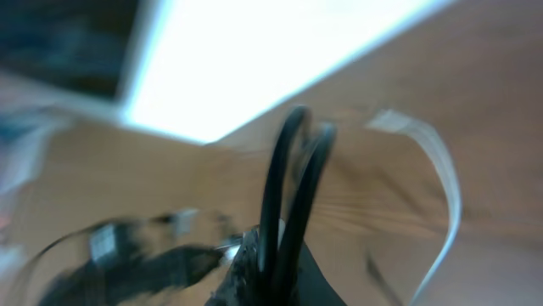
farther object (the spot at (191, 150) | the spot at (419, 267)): the spot at (191, 150)
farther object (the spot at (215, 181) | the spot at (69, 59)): the spot at (215, 181)
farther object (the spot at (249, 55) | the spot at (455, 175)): the spot at (249, 55)
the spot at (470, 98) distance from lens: 35 cm
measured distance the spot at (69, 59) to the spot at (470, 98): 87 cm
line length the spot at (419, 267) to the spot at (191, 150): 99 cm
